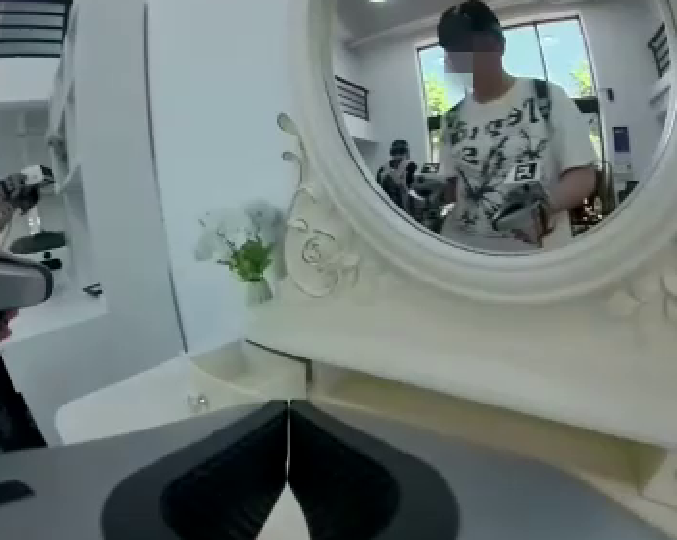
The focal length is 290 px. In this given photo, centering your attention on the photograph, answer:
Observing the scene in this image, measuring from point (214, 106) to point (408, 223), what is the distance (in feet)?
1.825

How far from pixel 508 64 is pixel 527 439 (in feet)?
1.426

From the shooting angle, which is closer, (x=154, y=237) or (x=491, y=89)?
(x=491, y=89)

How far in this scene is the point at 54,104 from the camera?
867mm

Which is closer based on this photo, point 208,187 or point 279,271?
point 279,271

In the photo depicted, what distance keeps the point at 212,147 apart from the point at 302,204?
0.371 m

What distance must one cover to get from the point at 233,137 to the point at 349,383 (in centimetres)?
55.7

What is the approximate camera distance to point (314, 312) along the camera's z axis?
0.460 meters

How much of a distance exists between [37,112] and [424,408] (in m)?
3.498

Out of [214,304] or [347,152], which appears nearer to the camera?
[347,152]

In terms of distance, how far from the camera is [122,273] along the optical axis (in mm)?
793

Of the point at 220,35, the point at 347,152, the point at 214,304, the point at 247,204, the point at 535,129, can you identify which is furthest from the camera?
the point at 214,304

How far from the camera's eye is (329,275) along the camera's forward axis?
457 mm

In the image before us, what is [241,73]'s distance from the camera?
52.4 cm

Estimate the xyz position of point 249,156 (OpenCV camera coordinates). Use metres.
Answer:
(-0.187, -0.245, 0.574)

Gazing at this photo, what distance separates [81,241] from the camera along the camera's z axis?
3.531 ft

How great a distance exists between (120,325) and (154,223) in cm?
37.5

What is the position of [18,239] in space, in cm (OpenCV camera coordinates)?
(-219.9, -19.3, 128.0)

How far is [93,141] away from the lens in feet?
2.155

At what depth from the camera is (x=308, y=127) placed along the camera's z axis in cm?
39.7

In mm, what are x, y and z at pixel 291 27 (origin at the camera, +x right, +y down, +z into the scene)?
(-59, -377, 366)

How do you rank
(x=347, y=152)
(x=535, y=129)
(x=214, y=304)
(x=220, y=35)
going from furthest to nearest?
(x=214, y=304), (x=220, y=35), (x=347, y=152), (x=535, y=129)

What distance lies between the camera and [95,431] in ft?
0.947
